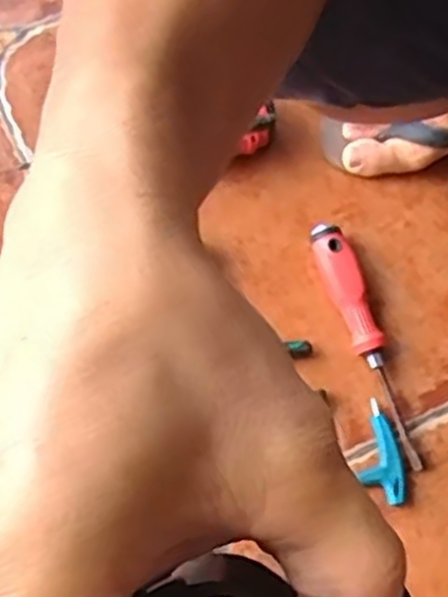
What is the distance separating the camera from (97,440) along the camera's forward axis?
133 mm

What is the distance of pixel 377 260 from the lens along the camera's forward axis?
0.69 metres

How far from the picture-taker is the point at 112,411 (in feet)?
0.45

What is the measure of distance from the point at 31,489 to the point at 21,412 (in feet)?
0.05

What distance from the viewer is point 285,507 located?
149 mm

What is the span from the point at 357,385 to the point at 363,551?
50.7 cm

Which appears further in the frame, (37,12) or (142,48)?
(37,12)

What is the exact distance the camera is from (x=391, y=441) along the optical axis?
0.64 meters

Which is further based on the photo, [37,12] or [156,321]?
[37,12]

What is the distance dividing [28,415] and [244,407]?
4.0 cm

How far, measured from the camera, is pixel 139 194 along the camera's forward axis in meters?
0.16

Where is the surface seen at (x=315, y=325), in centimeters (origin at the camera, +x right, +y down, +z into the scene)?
(7.7, 2.3, 67.0)

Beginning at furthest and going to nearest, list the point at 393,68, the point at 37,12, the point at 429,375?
1. the point at 37,12
2. the point at 429,375
3. the point at 393,68

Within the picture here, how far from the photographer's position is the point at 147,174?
0.16 meters

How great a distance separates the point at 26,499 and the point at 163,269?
0.05m

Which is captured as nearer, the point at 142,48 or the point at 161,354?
the point at 161,354

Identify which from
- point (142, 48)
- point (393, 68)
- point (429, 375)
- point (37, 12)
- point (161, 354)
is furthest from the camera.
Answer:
point (37, 12)

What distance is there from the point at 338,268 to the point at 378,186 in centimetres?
10.1

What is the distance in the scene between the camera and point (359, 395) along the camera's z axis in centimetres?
65.0

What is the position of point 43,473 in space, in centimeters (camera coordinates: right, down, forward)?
(-3.0, 2.9, 12.9)

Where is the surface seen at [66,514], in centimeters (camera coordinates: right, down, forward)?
(-2.6, 3.5, 12.7)

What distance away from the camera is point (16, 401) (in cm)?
13.9

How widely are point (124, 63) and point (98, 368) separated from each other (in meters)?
0.08
